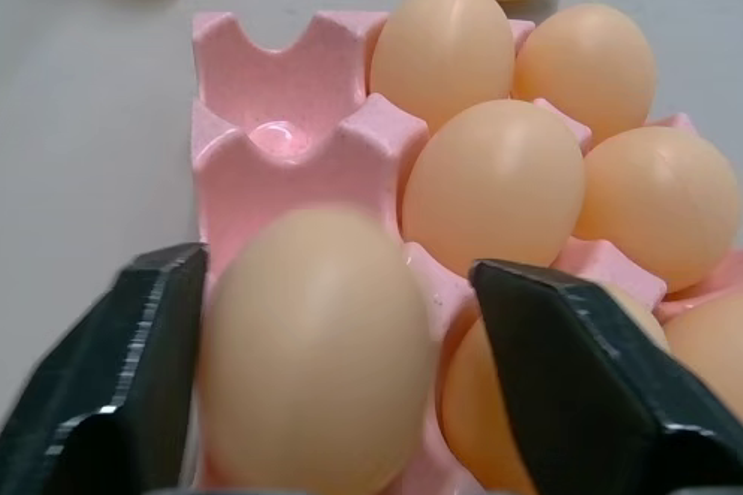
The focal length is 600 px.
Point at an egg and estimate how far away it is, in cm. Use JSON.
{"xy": [322, 356], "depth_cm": 8.1}
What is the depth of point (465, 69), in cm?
15.4
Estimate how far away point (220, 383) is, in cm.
8.6
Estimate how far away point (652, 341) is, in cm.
6.7
